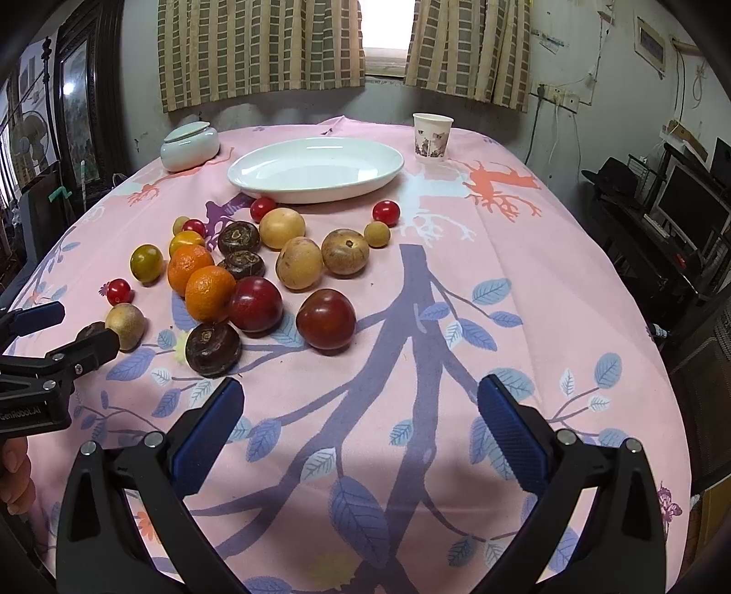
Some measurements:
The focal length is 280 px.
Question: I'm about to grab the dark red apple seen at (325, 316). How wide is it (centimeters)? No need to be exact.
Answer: 4

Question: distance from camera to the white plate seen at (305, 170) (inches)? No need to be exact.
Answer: 16

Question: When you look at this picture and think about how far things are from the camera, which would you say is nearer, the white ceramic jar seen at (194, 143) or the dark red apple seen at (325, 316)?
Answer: dark red apple

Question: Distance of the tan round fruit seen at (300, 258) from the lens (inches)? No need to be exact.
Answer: 8

